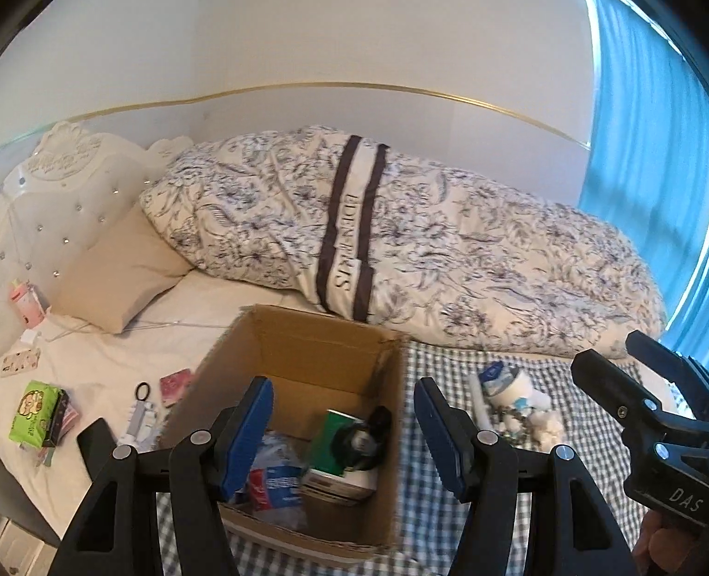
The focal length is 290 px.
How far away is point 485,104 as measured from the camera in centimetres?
93.8

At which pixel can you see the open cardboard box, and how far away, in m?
(308, 353), 0.407 m

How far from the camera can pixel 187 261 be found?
70.4 cm

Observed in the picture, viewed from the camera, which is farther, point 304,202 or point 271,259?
point 304,202

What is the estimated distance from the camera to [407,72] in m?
0.940

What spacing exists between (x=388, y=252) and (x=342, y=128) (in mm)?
747

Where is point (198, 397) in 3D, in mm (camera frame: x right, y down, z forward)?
(-170, 117, 262)

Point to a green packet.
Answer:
(34,411)

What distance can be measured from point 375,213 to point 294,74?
887mm

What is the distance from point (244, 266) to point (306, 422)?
1.270 ft

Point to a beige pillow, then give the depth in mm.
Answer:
(118, 275), 528 mm

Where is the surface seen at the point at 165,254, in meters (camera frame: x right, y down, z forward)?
(-0.506, -0.100, 0.645)

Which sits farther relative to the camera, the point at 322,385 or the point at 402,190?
the point at 402,190

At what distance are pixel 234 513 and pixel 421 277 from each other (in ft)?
1.826

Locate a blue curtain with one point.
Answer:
(650, 131)

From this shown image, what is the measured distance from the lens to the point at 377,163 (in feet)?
2.509

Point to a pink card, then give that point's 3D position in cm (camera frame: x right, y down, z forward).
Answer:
(174, 384), at (-30.8, 16.0, 40.0)

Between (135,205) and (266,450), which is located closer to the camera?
(266,450)

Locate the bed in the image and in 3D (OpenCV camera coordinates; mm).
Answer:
[99, 358], at (-535, 136, 407)

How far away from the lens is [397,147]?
1110 millimetres

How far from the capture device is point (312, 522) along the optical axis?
9.95 inches

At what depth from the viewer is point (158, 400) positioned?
0.369 metres

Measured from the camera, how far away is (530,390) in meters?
0.407
